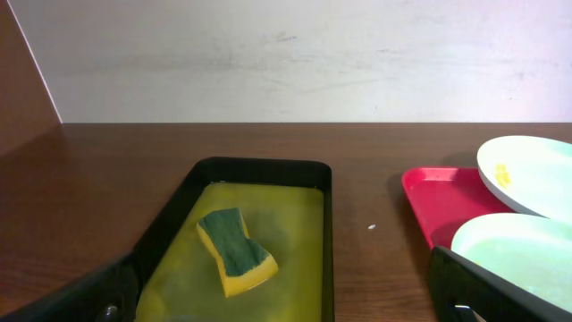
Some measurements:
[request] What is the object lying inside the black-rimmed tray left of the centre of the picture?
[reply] A green and yellow sponge
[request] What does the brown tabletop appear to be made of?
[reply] Wood or a wood-like material
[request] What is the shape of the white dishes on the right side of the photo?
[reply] Round
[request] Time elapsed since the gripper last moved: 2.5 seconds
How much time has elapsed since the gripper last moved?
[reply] 2.5 seconds
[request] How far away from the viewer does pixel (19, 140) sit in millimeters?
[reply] Close to 555 millimetres.
